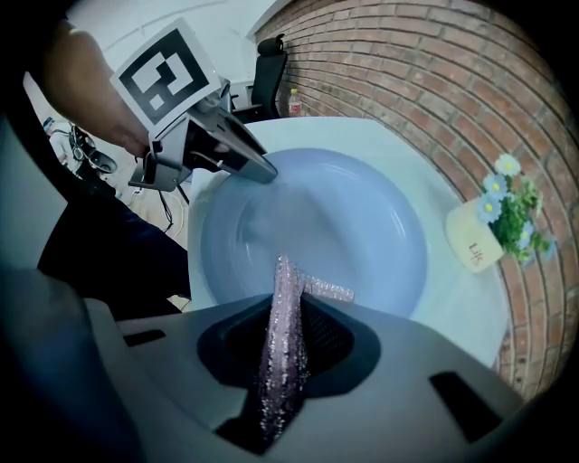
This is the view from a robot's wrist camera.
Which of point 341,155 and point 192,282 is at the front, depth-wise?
point 192,282
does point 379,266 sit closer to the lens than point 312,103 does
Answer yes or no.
Yes.
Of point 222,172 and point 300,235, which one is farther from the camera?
point 222,172
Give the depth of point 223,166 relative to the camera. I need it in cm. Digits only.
12.8
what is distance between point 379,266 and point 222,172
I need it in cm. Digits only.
26.4
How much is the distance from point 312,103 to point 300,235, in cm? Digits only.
96.2
